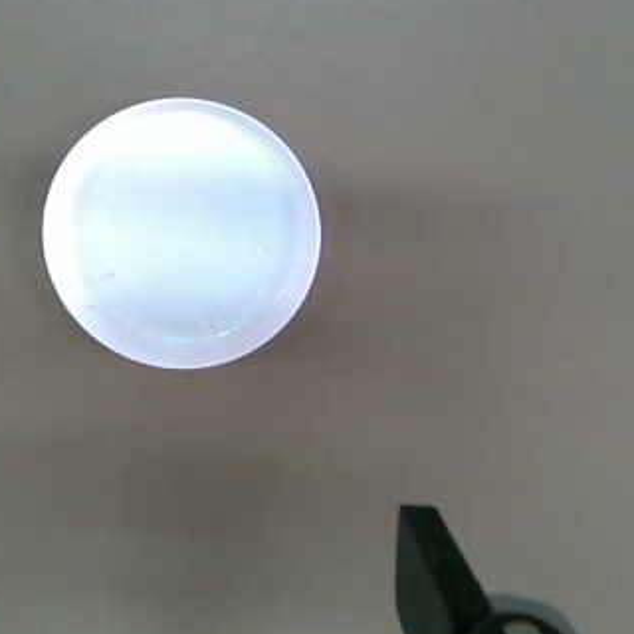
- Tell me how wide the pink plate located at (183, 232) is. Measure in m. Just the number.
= 0.184
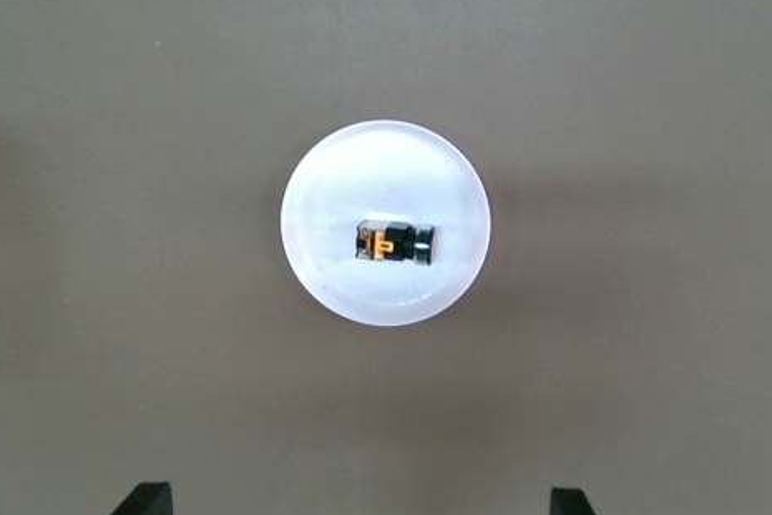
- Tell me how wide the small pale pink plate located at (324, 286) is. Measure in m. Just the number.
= 0.186
